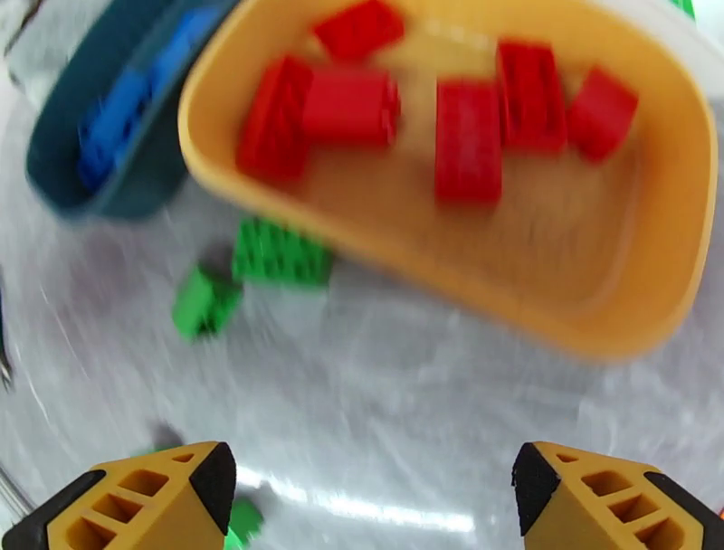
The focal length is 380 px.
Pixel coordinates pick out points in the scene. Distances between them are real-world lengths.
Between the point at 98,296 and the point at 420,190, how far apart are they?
237 mm

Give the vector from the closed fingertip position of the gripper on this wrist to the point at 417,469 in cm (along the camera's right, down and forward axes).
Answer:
(2.2, 5.1, 9.2)

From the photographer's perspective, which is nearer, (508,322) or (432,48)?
(508,322)

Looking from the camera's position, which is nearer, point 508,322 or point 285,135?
point 508,322

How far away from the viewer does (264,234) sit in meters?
0.18

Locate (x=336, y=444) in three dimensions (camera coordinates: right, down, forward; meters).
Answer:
(-0.019, 0.088, 0.190)

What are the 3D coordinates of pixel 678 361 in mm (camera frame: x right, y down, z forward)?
(179, 48, 161)

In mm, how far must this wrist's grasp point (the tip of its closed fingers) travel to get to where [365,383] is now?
101

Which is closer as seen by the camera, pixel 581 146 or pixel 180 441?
pixel 581 146

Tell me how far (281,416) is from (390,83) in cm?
18.1

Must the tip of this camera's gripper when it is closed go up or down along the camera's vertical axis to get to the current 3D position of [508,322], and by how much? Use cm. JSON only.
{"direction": "up", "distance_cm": 3.4}

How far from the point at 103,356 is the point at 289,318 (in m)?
0.16

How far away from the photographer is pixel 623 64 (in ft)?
0.46

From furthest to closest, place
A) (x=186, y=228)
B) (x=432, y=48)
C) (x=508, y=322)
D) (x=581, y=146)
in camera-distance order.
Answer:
(x=186, y=228) → (x=432, y=48) → (x=581, y=146) → (x=508, y=322)

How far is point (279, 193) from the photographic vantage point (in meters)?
0.20

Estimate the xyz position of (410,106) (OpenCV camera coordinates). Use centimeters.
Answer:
(2.1, -9.4, 19.4)

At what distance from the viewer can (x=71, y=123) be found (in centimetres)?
21.3

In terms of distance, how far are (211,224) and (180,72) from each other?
0.307 ft

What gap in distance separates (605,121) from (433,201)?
0.10 m

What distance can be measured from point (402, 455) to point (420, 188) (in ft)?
0.45

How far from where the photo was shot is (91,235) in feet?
0.76

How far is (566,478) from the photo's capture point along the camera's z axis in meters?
0.07

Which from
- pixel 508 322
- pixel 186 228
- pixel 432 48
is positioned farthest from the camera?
pixel 186 228

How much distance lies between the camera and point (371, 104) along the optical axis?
6.48 inches

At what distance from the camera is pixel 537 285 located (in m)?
0.18

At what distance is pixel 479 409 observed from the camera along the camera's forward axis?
180 mm

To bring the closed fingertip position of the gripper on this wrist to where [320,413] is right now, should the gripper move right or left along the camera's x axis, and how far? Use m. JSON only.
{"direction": "left", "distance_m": 0.029}
